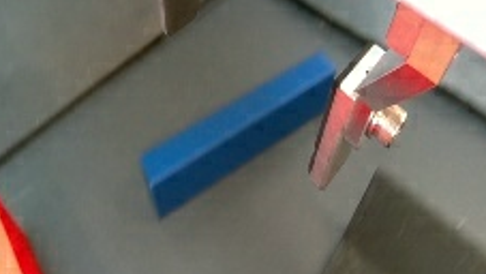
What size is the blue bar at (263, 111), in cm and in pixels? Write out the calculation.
True size ~ 15.0 cm
Opposite edges: (148, 188), (332, 67)
Apparent size = sqrt((332 - 148)**2 + (188 - 67)**2) = 220 px
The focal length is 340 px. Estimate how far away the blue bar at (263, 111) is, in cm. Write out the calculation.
Distance from the camera = focal length * true size / apparent size = 340 * 15.0 / 220 = 23.2 cm
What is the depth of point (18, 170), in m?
0.25
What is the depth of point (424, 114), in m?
0.27
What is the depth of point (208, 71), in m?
0.30
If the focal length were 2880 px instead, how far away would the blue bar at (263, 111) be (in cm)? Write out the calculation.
Distance from the camera = focal length * true size / apparent size = 2880 * 15.0 / 220 = 196.4 cm
